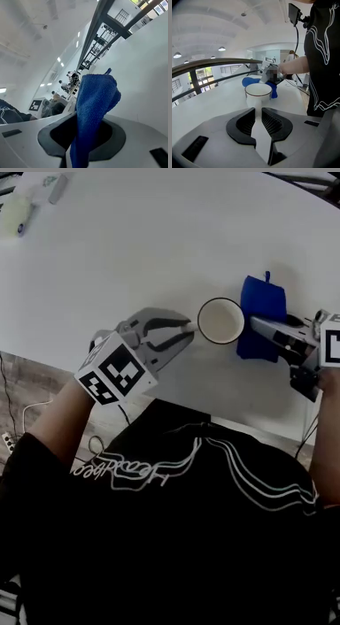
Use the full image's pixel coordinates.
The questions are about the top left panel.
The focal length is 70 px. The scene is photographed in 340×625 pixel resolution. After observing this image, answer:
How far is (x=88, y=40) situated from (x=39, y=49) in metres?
3.144

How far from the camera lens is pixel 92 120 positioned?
7.5cm

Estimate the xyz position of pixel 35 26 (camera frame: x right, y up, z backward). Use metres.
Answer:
(-2.032, 2.336, -1.804)

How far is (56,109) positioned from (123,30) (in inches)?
24.29

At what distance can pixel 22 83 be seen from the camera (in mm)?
2661

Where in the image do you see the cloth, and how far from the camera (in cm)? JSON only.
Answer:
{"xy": [94, 109], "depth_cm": 7.7}

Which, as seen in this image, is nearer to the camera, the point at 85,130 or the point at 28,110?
the point at 85,130

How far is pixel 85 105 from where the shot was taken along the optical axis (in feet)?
0.277

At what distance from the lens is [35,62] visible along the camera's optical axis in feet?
9.017

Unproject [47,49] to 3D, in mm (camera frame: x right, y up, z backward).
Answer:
(-1829, 1740, -2809)

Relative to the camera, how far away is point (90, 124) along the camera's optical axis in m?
0.074

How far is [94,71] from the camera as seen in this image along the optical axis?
0.580 m

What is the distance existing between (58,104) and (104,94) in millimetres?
219

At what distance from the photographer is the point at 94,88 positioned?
0.291 feet

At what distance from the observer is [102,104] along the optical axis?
0.078 m

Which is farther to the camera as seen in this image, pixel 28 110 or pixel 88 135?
pixel 28 110

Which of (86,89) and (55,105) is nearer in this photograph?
(86,89)
